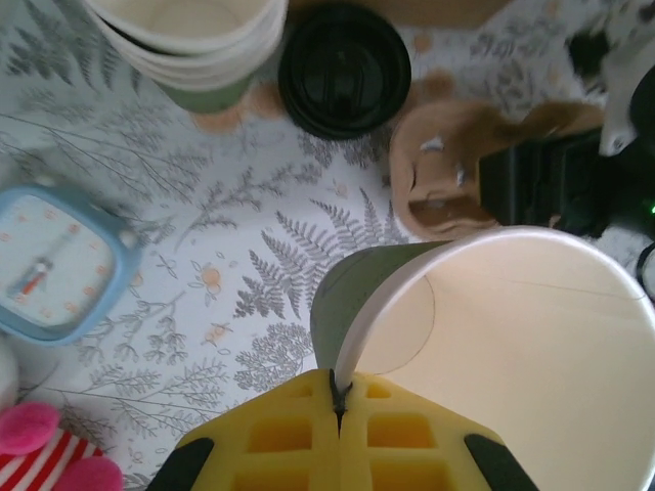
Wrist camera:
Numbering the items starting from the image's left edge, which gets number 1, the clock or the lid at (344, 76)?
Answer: the clock
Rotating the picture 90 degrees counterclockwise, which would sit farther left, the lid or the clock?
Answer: the lid
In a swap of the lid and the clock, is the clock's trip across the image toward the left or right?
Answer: right
